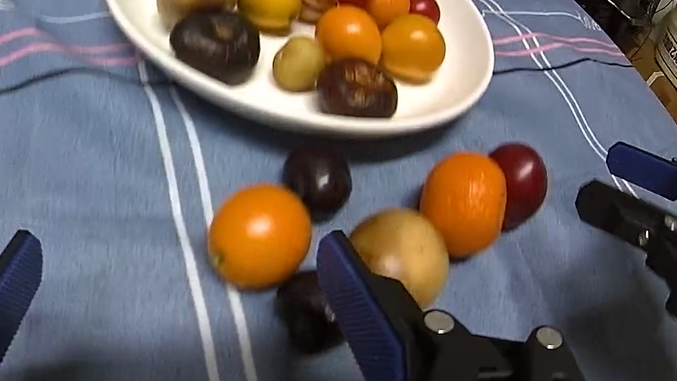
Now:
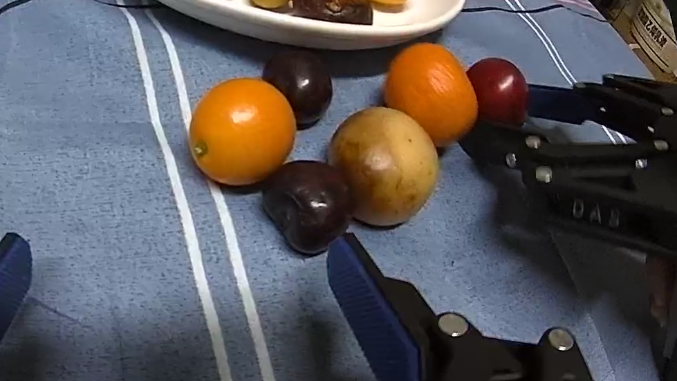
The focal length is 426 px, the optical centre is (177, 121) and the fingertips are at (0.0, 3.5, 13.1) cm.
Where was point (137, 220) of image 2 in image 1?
[156, 318]
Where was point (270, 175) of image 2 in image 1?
[284, 281]
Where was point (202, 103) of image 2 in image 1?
[221, 212]
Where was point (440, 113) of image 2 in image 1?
[462, 227]
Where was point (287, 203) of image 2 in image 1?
[299, 312]
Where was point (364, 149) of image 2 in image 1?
[376, 257]
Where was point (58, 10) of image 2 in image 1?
[81, 90]
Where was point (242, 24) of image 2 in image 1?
[266, 118]
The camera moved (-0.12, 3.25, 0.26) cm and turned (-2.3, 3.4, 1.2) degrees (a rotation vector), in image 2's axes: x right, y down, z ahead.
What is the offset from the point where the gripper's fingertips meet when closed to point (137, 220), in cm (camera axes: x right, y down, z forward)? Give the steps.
Same point in image 1: (156, 318)
Lens distortion: too large to triangulate
Estimated depth: about 14.4 cm
Right of the camera = (x - centre x) * depth / focal length = (137 - 177) * 14.4 / 426 = -1.4 cm
Down from the camera = (y - centre y) * depth / focal length = (220 - 121) * 14.4 / 426 = 3.3 cm
From the fingertips = (right, down, depth) - fingertips = (-1.4, 3.3, 14.4) - (0.0, 3.5, 13.1) = (-1.4, -0.2, 1.3) cm
Would closing now pinch that exact spot? maybe
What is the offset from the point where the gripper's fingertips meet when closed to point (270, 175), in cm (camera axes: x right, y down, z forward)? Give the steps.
Same point in image 1: (284, 281)
Lens distortion: too large to triangulate
Estimated depth: about 14.2 cm
Right of the camera = (x - centre x) * depth / focal length = (270 - 177) * 14.2 / 426 = 3.1 cm
Down from the camera = (y - centre y) * depth / focal length = (175 - 121) * 14.2 / 426 = 1.8 cm
From the fingertips = (right, down, depth) - fingertips = (3.1, 1.8, 14.2) - (0.0, 3.5, 13.1) = (3.1, -1.7, 1.1) cm
Would closing now pinch that exact spot? maybe
